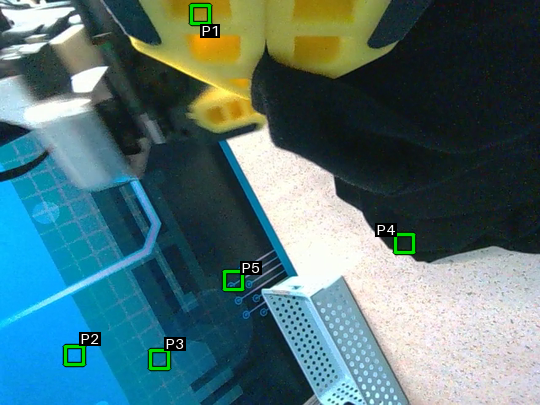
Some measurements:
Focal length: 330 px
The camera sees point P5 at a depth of 739 millimeters.
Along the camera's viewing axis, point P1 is 58 millimeters out.
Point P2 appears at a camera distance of 591 millimeters.
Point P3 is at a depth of 647 millimeters.
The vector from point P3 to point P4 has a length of 534 millimeters.
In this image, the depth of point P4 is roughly 369 millimeters.
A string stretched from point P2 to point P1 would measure 706 millimeters.
